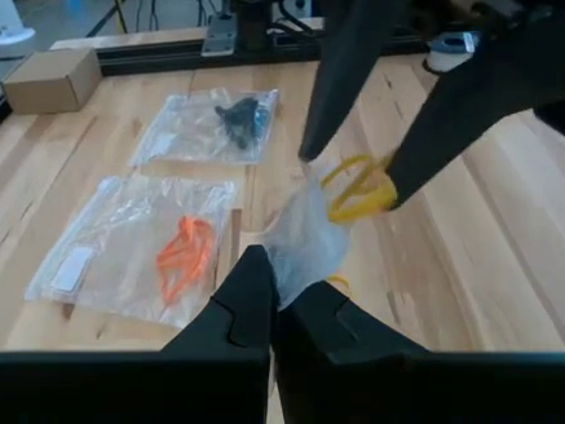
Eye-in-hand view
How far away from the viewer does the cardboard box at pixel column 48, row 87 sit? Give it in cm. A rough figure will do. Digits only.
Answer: 58
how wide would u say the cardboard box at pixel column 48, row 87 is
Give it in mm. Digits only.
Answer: 138
